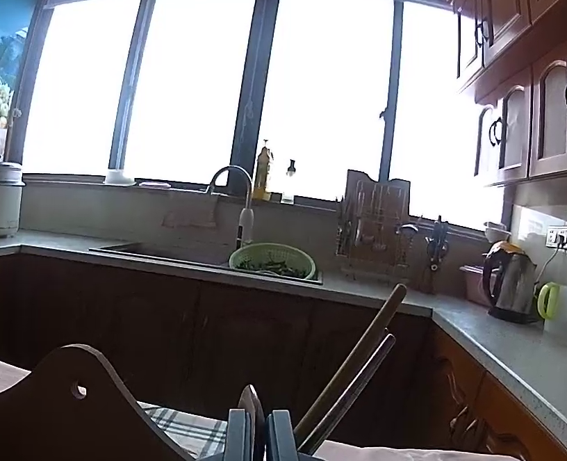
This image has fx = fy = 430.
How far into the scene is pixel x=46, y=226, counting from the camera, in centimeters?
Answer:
around 195.9 centimeters
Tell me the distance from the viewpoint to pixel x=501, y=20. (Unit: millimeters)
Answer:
around 1253 millimeters
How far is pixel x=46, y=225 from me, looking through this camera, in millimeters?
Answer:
around 1960 millimeters
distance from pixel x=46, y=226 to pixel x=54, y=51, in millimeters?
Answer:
around 1072 millimeters
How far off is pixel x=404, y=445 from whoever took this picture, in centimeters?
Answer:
around 116.4 centimeters
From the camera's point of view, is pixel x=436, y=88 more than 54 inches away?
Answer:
yep
